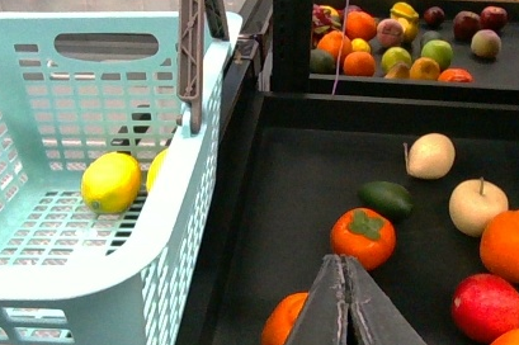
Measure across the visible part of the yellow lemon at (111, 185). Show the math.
Actual size ≈ 6.3 cm
Endpoints: (111, 152), (111, 213)
Size in the image = 213 − 152 = 61 px
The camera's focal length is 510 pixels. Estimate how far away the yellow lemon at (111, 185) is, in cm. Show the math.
Depth = focal length × actual size ÷ size in the image = 510 × 6.3 ÷ 61 = 52.7 cm
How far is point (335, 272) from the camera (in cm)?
9.1
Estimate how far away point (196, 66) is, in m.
0.280
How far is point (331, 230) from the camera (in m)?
0.750
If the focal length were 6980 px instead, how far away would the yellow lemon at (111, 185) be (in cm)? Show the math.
Depth = focal length × actual size ÷ size in the image = 6980 × 6.3 ÷ 61 = 720.9 cm
